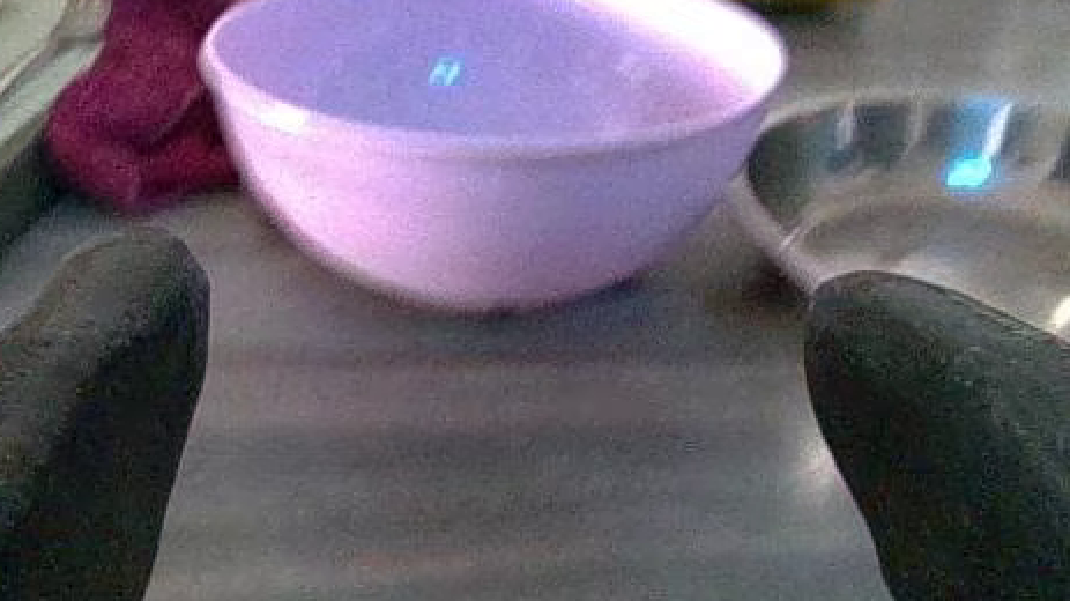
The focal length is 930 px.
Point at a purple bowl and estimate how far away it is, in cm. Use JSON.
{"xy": [488, 119], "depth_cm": 27.4}
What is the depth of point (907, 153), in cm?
27.8
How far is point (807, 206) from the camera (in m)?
0.26
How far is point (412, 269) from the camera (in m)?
0.20
